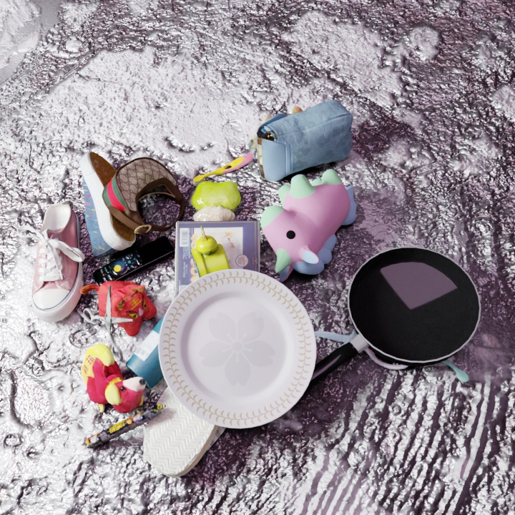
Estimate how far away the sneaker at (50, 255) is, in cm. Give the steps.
Opposite edges: (50, 205), (62, 319)
Physical size parallel to the image plane ≈ 20.5 cm
Size in the image = √((62 − 50)² + (319 − 205)²) = 115 px
Focal length ≈ 660 px
Distance from the camera = focal length × physical size / size in the image = 660 × 20.5 / 115 = 117.7 cm
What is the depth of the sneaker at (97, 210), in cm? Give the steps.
Opposite edges: (92, 152), (114, 252)
Physical size parallel to the image plane ≈ 19.3 cm
Size in the image = √((114 − 92)² + (252 − 152)²) = 102 px
Distance from the camera = focal length × physical size / size in the image = 660 × 19.3 / 102 = 124.9 cm
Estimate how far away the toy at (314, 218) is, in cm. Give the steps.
Opposite edges: (303, 175), (304, 274)
Physical size parallel to the image plane ≈ 17.3 cm
Size in the image = √((304 − 303)² + (274 − 175)²) = 99 px
Distance from the camera = focal length × physical size / size in the image = 660 × 17.3 / 99 = 115.3 cm
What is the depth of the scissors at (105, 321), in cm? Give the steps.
Opposite edges: (81, 289), (122, 351)
Physical size parallel to the image plane ≈ 12.3 cm
Size in the image = √((122 − 81)² + (351 − 289)²) = 74 px
Distance from the camera = focal length × physical size / size in the image = 660 × 12.3 / 74 = 109.7 cm
